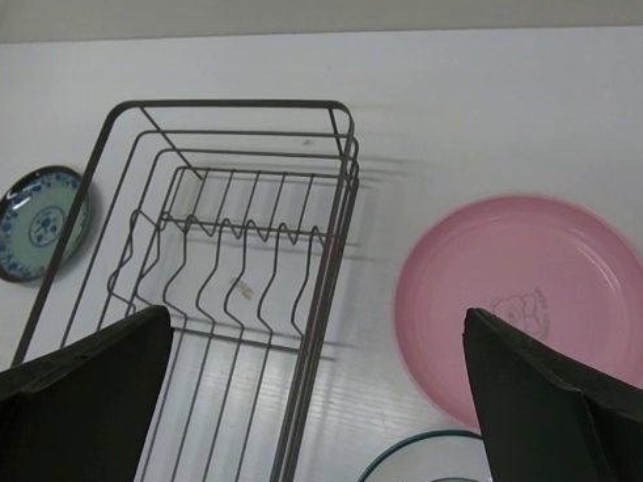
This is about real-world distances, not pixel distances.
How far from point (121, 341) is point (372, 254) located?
1.233 ft

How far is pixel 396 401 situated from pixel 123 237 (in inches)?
13.93

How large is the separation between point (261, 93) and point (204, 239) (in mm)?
183

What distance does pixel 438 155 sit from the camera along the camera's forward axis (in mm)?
496

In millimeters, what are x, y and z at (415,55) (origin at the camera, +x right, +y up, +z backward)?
(100, 197, -546)

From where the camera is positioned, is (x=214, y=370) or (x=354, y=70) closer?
(x=214, y=370)

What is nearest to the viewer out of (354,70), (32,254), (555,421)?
(555,421)

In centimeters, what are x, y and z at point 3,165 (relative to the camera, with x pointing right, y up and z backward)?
(-42.4, 10.0, -69.3)

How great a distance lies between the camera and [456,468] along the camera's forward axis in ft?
1.267

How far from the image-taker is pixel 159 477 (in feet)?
1.523

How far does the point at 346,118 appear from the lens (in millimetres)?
546

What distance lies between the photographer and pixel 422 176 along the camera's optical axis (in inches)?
19.42

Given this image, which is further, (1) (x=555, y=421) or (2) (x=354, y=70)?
(2) (x=354, y=70)

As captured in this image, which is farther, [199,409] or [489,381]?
[199,409]

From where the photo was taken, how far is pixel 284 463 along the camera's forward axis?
17.11 inches

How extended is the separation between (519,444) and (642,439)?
0.146 feet

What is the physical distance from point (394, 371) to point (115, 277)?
0.323 m

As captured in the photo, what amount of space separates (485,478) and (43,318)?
19.12 inches

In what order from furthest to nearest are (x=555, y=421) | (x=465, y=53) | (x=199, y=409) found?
(x=465, y=53)
(x=199, y=409)
(x=555, y=421)

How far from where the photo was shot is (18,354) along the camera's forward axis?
43.1 centimetres

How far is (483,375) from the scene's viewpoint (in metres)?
0.128

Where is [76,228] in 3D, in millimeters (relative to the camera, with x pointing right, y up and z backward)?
(-285, 14, -603)

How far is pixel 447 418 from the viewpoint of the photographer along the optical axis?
1.317 feet
